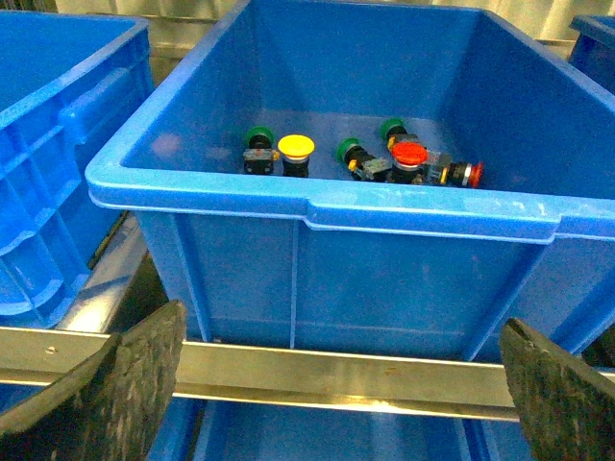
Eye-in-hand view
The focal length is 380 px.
(1) Along the approach direction, how far is the yellow button seen at [297, 149] past the fingertips, in inches? Reply in plain English.
Solution: Along where the gripper points, the separation between its tips and the yellow button seen at [297, 149] is 13.4 inches.
(2) How far should you strafe to line up with the red button seen at [407, 155], in inches? Reply in plain English.
Solution: Compared with the fingertips, the red button seen at [407, 155] sits off to the side by 4.2 inches right.
(3) What lateral offset do the fingertips have to make up to be aligned with the yellow button seen at [297, 149], in inches? Reply in plain English.
Solution: The left-right offset of the yellow button seen at [297, 149] with respect to the end effector is 0.7 inches left.
(4) Along the approach vector, what's the offset from the TCP to the red button seen at [407, 155], in inches? Reply in plain English.
Solution: In the pointing direction, the distance still to close between the jaws and the red button seen at [407, 155] is 13.3 inches.
